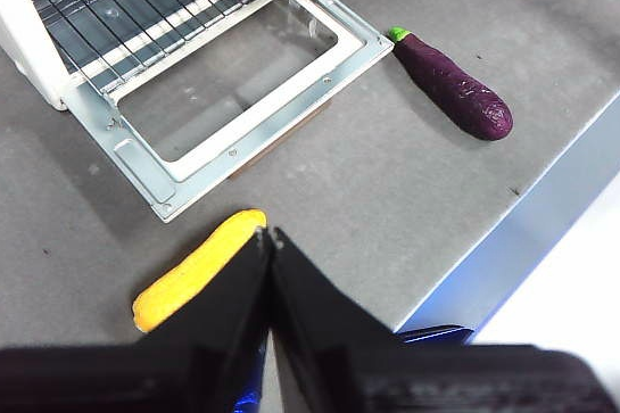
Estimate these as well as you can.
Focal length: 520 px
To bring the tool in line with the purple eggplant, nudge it right.
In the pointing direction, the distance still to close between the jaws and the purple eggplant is 385 millimeters.
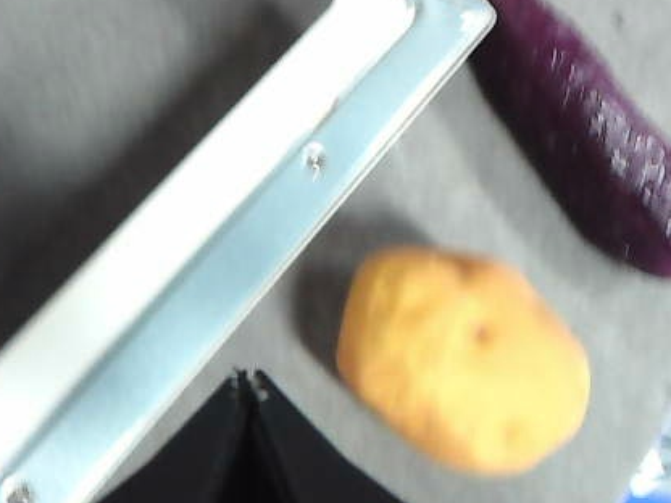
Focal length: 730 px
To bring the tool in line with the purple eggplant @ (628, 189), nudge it right.
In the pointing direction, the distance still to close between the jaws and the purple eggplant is 162 millimeters.
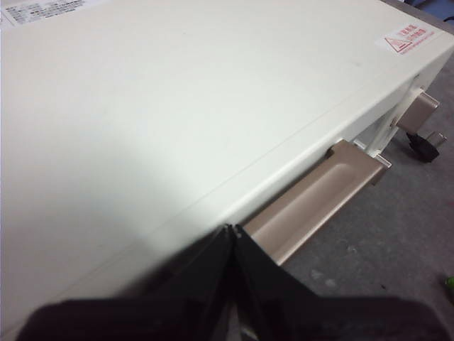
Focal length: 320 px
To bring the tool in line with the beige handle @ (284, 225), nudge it right.
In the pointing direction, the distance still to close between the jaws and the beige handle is 23 millimeters.
